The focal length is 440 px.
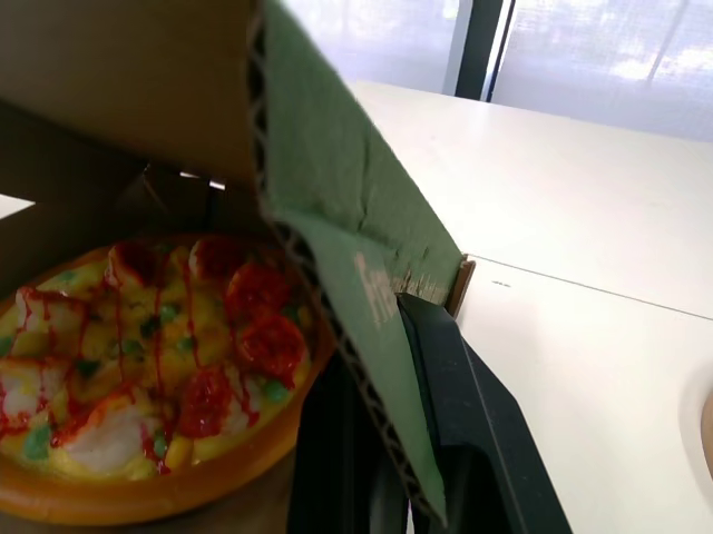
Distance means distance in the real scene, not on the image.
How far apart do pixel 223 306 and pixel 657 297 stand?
0.891 ft

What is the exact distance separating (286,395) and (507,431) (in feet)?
0.41

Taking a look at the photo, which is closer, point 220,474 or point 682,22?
point 220,474

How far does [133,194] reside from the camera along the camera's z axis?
0.848 feet

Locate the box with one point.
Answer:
(345, 200)

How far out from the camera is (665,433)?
208 millimetres

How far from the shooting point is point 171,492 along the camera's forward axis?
0.15 m

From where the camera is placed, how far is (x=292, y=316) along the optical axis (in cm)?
20.6

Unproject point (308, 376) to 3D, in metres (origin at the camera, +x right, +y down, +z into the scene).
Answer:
(-0.021, 0.044, 0.180)

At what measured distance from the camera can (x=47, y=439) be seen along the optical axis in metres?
0.16

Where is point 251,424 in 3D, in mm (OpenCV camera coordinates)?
(-41, 59, 165)

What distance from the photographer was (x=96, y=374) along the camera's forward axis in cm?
18.1

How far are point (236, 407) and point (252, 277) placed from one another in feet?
0.24

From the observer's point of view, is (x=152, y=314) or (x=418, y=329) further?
(x=152, y=314)

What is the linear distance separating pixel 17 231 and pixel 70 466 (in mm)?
136

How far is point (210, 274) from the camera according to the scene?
22.5 cm

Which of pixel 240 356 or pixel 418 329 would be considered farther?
pixel 240 356

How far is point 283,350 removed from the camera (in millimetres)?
188
